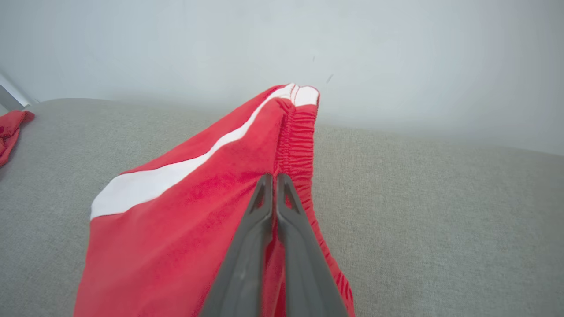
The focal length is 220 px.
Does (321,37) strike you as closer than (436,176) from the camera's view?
No

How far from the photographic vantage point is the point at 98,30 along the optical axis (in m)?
0.431

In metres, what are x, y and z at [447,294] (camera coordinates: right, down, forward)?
(0.129, 0.106, 0.159)

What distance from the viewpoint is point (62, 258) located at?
0.612 ft

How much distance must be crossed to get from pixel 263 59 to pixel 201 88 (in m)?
0.170

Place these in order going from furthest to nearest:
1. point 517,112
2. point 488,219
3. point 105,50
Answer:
point 105,50
point 517,112
point 488,219

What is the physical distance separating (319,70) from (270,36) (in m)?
0.101

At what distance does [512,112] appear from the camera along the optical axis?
339mm

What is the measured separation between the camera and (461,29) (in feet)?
0.925

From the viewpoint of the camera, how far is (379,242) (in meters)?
0.187

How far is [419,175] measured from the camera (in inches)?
9.34

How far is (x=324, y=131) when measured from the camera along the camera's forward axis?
0.994 ft

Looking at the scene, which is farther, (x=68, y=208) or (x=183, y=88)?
(x=183, y=88)

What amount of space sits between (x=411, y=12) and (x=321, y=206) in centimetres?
29.1

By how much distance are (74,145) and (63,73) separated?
454 mm

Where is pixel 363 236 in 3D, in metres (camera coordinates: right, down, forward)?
(0.074, 0.071, 0.190)

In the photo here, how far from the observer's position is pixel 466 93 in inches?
13.40

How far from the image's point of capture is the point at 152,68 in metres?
0.470

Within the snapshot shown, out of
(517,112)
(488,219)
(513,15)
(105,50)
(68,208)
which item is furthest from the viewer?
(105,50)

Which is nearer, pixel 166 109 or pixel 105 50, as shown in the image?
pixel 166 109

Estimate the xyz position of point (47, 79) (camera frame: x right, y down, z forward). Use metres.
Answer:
(-0.682, -0.230, 0.595)

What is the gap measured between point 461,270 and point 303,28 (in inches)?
14.08

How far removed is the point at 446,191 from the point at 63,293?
36.8 centimetres
